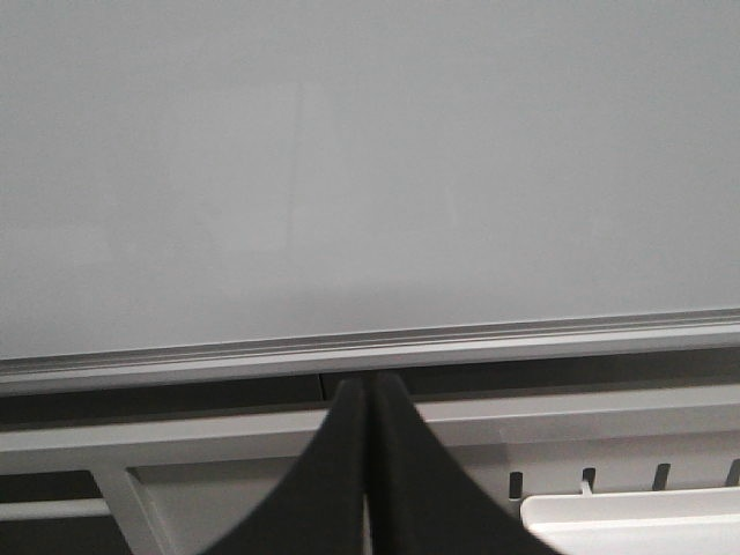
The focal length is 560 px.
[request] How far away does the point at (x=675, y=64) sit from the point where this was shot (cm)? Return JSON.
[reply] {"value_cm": 21.0}
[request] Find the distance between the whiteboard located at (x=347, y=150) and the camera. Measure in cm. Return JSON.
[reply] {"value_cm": 22.7}
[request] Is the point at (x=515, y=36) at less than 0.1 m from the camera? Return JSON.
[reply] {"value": false}
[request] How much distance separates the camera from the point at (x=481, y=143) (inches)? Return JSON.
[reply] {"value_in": 8.9}
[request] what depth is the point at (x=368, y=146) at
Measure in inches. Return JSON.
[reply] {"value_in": 8.9}
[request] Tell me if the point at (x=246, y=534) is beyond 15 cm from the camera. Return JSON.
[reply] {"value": false}
